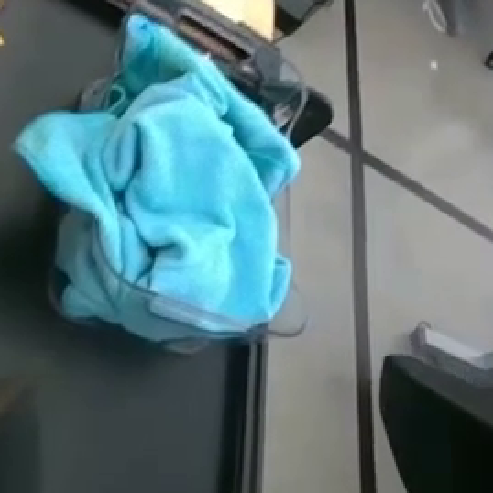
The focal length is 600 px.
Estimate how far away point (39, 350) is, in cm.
41.5
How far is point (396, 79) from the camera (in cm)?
255.5
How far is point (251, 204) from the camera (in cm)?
40.1
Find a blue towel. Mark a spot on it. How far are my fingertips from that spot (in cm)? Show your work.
Where the fingertips would meet: at (219, 380), depth ≈ 10.9 cm
Blue towel: at (167, 165), depth ≈ 37.0 cm
Ahead = object depth - fingertip depth = 37.0 - 10.9 = 26.1 cm
Right of the fingertips ≈ -0.6 cm
Down from the fingertips ≈ -8.9 cm
Total distance = sqrt(ahead^2 + right^2 + down^2) = sqrt(26.1^2 + (-0.6)^2 + (-8.9)^2) = 27.6 cm
